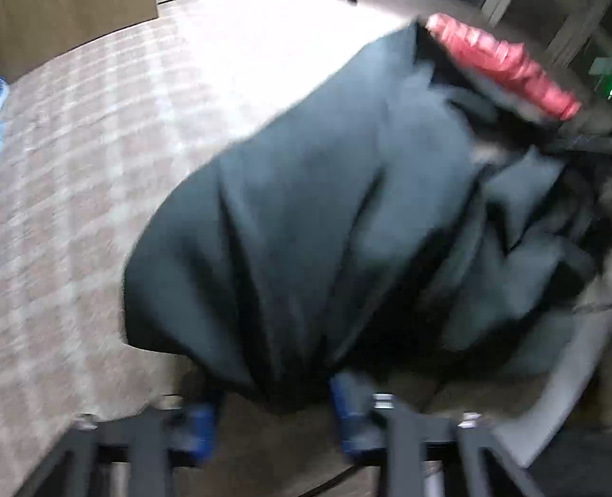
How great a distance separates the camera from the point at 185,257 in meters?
0.077

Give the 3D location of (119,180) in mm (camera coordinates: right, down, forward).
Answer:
(-120, -47, 160)

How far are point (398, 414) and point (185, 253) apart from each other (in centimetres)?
7.6

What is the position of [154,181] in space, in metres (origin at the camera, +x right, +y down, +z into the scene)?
(-0.094, -0.043, 0.163)

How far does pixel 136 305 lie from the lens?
75 mm

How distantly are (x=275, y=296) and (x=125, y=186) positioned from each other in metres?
0.144

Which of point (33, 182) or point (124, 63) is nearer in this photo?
point (33, 182)

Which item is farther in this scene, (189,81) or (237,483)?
(189,81)

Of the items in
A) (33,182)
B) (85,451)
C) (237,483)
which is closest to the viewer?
(85,451)

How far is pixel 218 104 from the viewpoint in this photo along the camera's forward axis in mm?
194

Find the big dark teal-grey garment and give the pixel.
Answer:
(329, 232)

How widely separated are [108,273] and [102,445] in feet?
0.379

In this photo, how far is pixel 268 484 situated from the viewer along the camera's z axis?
0.111m

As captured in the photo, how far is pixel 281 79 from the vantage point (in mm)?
215

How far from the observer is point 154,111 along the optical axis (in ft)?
0.606

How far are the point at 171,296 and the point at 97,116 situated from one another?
20.8 cm

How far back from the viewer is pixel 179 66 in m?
0.209

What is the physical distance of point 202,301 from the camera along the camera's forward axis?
0.078 metres
